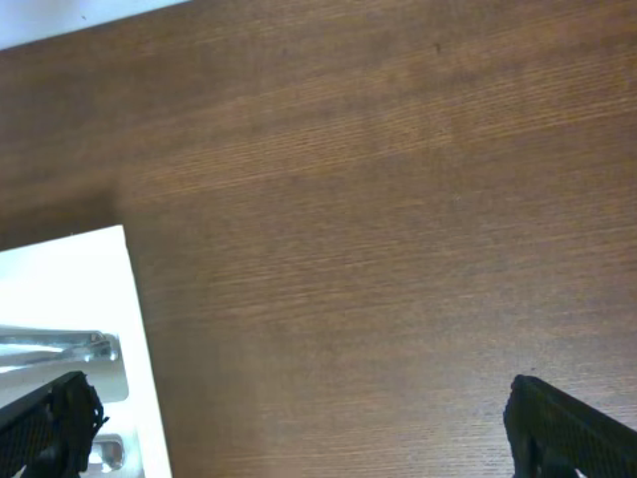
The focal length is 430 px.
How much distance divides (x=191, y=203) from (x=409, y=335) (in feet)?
0.606

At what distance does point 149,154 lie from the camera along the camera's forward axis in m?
0.326

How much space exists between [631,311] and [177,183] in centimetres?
32.1

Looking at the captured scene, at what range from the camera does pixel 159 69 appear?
32.6cm

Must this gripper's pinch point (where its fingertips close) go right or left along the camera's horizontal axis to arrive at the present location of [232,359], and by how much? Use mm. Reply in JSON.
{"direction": "left", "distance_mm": 59}

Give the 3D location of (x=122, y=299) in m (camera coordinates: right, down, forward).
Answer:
(-0.144, 0.044, 0.310)

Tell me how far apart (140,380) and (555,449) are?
0.296 metres

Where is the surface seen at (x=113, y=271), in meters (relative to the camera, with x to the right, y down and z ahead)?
(-0.152, 0.024, 0.312)

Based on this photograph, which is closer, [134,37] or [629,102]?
[629,102]

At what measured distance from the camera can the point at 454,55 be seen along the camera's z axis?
0.299 meters

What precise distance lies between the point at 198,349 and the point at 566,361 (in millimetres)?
253

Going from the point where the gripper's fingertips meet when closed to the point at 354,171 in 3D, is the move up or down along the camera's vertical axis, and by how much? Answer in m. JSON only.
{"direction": "up", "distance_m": 0.082}

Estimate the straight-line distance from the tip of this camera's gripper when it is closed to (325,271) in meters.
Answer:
0.214

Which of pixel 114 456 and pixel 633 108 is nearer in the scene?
pixel 633 108

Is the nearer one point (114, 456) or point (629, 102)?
point (629, 102)

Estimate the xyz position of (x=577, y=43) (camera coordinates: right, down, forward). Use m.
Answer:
(0.171, -0.129, 0.289)

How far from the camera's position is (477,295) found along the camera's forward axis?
293 mm

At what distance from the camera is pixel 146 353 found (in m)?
0.311

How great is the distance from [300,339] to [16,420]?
0.817 ft

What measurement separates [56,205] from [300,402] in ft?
0.807

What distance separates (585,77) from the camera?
28.7cm

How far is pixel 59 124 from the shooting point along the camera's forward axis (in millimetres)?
336

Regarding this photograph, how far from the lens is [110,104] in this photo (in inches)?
13.01

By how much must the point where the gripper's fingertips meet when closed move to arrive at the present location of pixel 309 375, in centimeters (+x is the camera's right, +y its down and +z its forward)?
(-0.2, 6.3, 21.4)

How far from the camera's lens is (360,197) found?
0.306 m
